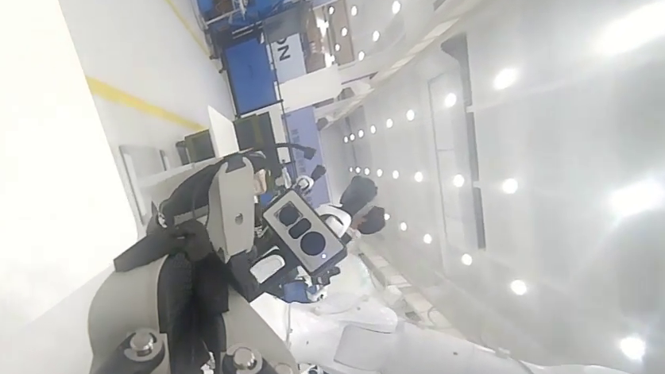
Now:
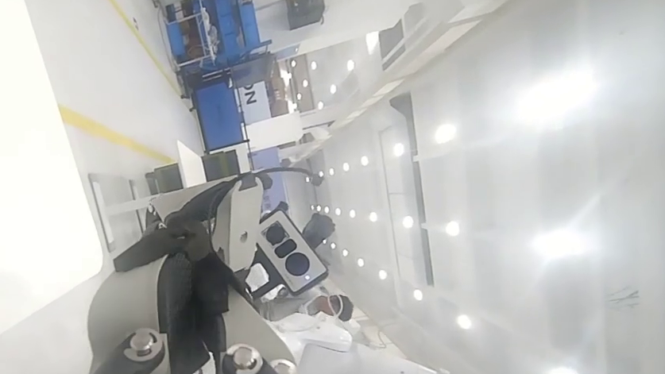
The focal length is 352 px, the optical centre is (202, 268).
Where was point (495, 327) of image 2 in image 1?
[555, 293]
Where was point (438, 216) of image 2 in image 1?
[493, 173]
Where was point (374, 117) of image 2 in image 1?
[423, 65]
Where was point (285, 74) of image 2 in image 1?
[322, 23]
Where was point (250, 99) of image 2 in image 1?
[284, 55]
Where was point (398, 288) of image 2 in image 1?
[445, 253]
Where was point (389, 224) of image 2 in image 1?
[437, 184]
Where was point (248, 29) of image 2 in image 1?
out of view
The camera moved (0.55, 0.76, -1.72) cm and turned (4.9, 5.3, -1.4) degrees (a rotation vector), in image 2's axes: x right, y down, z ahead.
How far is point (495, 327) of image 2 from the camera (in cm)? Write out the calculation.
Same point in image 1: (555, 293)
Lens distortion: small
Without the rotation = (555, 293) rotated by (-4.9, -5.3, 1.4) degrees = (497, 328)
Disparity in x = 497 - 495 = 2 px, too small to triangulate
Estimated depth ≈ 465.8 cm
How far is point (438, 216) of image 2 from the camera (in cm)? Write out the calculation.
Same point in image 1: (493, 173)
Lens distortion: small
Without the rotation = (493, 173) rotated by (-4.9, -5.3, 1.4) degrees = (439, 216)
Disparity in x = 439 - 438 = 1 px, too small to triangulate
Estimated depth ≈ 533.1 cm
